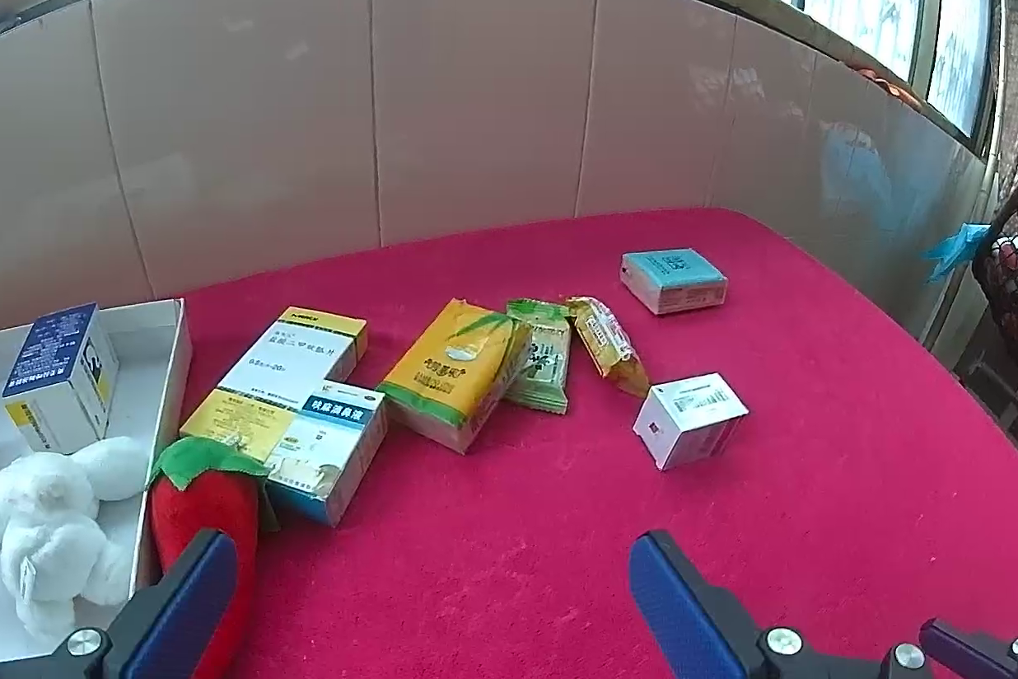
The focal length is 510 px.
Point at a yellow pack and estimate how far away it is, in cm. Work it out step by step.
Location: (459, 368)
Edges: (415, 428), (494, 312)
Size in the image = √((494 − 415)² + (428 − 312)²) = 140 px
True size ≈ 7.5 cm
Distance = focal length × true size ÷ size in the image = 510 × 7.5 ÷ 140 = 27.3 cm
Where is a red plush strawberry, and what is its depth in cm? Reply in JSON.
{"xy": [207, 484], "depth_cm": 18.4}
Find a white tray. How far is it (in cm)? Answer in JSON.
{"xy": [147, 353], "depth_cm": 30.3}
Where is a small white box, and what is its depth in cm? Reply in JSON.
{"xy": [687, 420], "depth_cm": 22.8}
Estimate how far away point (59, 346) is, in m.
0.233
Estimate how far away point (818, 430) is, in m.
0.262
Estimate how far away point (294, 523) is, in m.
0.225
